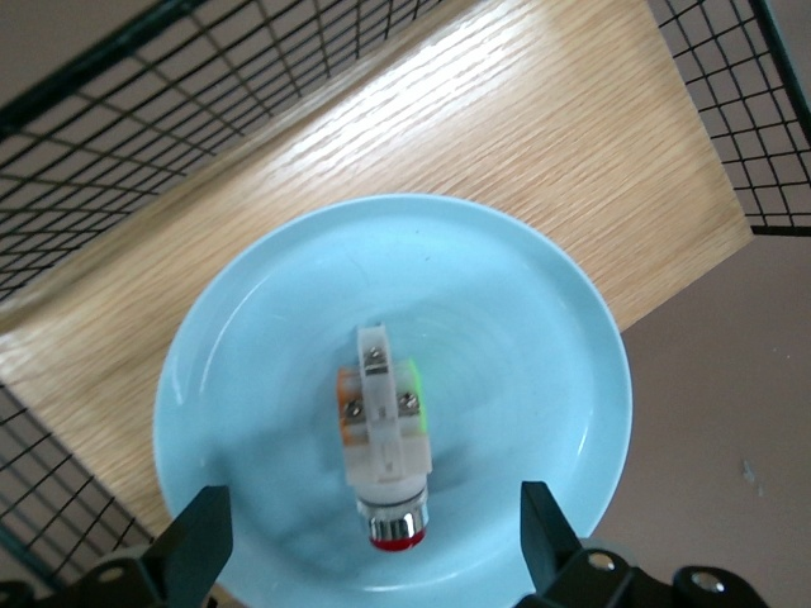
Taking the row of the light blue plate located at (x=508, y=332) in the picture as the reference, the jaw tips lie below it.
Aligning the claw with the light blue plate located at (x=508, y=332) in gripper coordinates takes 5.2 cm to the right and 4.8 cm up.
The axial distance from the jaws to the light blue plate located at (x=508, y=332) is 4.9 cm.
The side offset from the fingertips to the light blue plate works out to 5.2 cm to the right.
